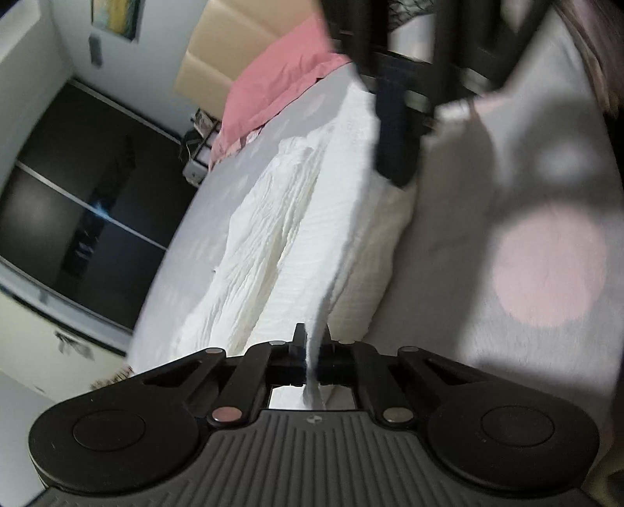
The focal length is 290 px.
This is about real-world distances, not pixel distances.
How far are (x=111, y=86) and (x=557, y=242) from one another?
2.882m

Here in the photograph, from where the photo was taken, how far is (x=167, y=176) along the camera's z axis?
223.0 centimetres

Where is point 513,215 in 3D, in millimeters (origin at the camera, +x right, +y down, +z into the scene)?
(108, -25, 131)

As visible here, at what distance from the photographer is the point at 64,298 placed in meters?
1.761

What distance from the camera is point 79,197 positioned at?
5.968ft

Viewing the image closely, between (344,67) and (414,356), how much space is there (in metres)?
0.590

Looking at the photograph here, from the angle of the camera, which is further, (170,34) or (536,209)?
(170,34)

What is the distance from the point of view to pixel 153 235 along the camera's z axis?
7.199ft

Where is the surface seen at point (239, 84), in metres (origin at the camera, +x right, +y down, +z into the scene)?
(-0.260, -0.611, 0.863)

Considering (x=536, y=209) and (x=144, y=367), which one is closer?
(x=536, y=209)

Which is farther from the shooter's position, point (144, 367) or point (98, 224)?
point (98, 224)

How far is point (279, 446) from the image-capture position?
1.95 inches

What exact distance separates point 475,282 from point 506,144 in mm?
97

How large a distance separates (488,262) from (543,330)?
0.161ft

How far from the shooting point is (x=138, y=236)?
2.129 meters

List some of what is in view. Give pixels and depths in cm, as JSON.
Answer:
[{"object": "grey bedspread", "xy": [488, 187], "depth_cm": 15.1}]

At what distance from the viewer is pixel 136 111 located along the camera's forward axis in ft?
6.694

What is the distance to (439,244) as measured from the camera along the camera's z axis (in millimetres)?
166
